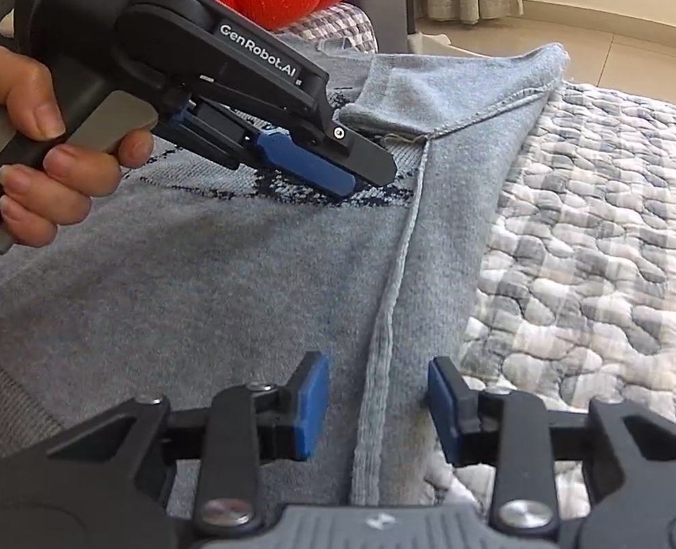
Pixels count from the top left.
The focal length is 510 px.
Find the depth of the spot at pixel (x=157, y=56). Roughly 17.4cm from the viewpoint.
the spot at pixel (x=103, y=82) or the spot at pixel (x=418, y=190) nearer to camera The spot at pixel (x=103, y=82), by the look of it.
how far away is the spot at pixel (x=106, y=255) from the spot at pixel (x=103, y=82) ~11.1cm
